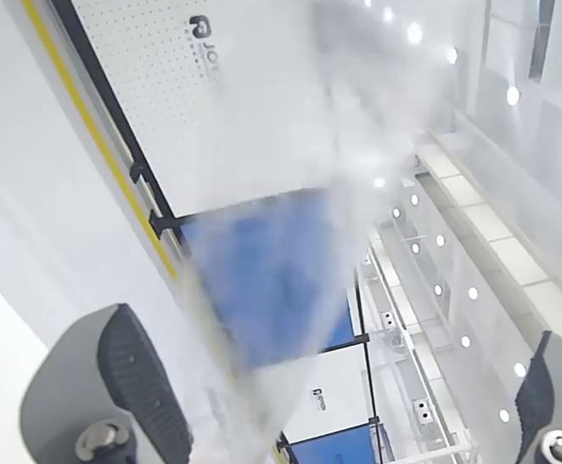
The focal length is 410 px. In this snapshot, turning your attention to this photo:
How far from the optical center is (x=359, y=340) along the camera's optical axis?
313.4cm

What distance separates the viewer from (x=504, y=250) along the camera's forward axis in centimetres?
852.2

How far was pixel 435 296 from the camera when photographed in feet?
32.800

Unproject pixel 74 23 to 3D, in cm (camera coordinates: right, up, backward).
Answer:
(-84.6, 84.6, -194.2)

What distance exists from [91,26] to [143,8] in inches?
9.16

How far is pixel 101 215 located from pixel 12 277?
2.180ft

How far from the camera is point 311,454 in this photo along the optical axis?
3928 millimetres

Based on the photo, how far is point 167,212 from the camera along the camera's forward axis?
2.437 meters

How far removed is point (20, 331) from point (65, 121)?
1685 millimetres

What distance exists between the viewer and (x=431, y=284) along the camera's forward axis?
33.279ft

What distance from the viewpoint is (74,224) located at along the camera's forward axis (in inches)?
66.30

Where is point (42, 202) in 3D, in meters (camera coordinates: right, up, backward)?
(-0.814, 0.094, -1.538)

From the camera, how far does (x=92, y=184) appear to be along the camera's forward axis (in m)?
1.909

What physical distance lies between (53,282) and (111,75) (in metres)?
1.050

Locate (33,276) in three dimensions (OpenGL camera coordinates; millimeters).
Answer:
(-770, -141, -1355)

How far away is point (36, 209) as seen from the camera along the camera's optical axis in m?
1.482
